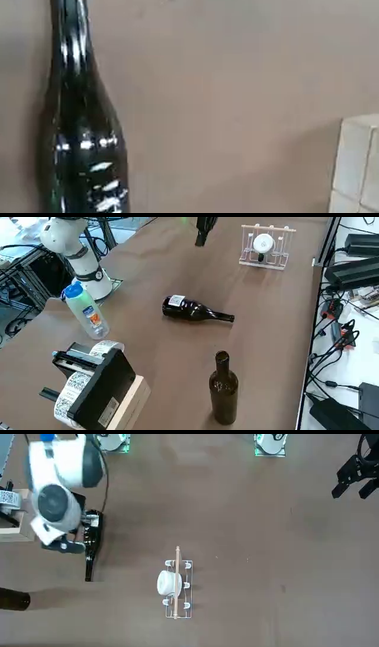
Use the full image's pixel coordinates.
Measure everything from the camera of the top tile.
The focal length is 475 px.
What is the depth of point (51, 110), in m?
0.402
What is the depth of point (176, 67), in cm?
48.6
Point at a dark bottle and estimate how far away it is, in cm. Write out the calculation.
Position in the image: (82, 173)
Edges: (41, 119), (116, 115)
Apparent span = sqrt((116 - 41)**2 + (119 - 115)**2) = 75 px
Real span ~ 6.5 cm
Distance = focal length * real span / apparent span = 475 * 6.5 / 75 = 41.2 cm
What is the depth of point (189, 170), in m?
0.539
